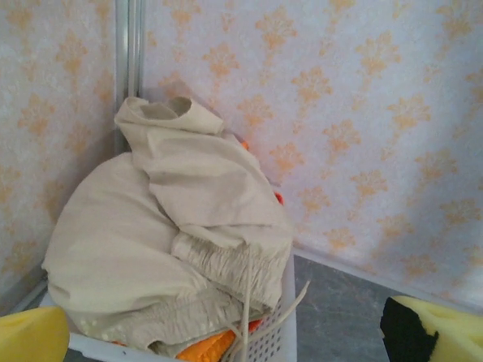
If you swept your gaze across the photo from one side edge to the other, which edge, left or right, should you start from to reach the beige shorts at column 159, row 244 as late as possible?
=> right
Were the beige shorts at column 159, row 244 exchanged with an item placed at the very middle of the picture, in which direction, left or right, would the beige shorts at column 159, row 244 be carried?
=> right
